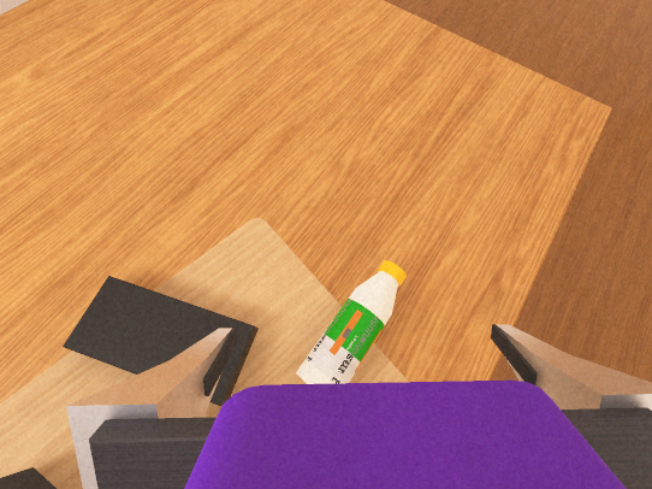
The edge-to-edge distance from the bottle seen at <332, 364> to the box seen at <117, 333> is 5.6 centimeters.
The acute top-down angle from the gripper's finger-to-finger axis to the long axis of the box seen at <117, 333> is 18 degrees.
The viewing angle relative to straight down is 20 degrees.
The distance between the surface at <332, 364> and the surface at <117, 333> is 21.8 centimeters.
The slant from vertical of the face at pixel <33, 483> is 0 degrees.
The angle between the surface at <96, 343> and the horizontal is 0 degrees.
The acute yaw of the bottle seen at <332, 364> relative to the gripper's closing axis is 54 degrees.
